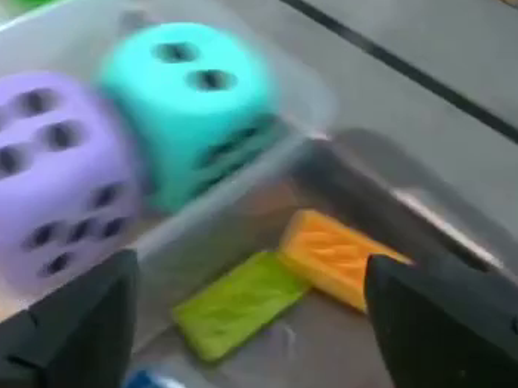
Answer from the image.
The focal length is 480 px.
Told to pick the object farther right in the photo, which should the robot choose: the cyan die @ [186, 78] or the purple die @ [28, 155]?
a: the cyan die
b: the purple die
a
If one person said the purple die @ [28, 155] is left of the lime-green studded brick @ [259, 289] and another said the lime-green studded brick @ [259, 289] is left of the purple die @ [28, 155], which claim would be wrong, the first claim or the second claim?
a: the first claim
b: the second claim
b
